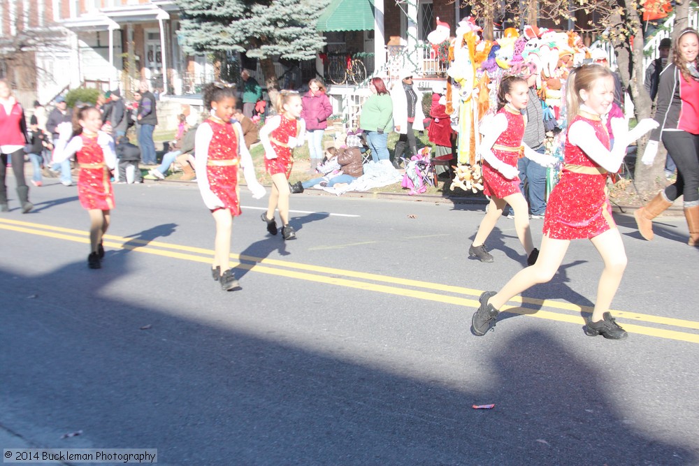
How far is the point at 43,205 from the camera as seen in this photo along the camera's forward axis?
534 inches

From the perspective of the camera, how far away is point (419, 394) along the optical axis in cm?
451

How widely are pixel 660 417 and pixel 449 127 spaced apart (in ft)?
32.1

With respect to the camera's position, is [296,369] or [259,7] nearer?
[296,369]

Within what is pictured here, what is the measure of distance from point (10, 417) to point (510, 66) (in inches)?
269

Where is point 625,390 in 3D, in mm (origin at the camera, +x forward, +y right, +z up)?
(4422, 1650, -943)

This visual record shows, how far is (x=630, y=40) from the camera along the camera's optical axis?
11.1 meters

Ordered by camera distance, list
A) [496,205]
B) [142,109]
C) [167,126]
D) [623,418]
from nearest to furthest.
[623,418] < [496,205] < [142,109] < [167,126]

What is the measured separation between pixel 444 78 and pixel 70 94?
15279 millimetres

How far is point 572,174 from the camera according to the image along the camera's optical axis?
5.10 m

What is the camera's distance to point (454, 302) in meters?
6.34

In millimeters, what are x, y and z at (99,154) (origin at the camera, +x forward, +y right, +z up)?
(8391, -2830, 895)

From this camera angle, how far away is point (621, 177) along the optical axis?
1116 cm

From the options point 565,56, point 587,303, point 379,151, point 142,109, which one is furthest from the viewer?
point 142,109

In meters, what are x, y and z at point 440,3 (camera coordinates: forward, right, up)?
(23.70, 2.92, 7.36)

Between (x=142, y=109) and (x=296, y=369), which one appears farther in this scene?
(x=142, y=109)

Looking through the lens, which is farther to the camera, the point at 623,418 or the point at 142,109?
the point at 142,109

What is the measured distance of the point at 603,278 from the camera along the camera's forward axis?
5168mm

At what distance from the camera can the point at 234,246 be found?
9.16 m

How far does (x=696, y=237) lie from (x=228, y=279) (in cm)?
502

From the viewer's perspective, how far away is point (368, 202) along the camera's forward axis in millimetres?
13117

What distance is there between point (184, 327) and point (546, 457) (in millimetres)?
3343

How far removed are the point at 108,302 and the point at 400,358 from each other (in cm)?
318
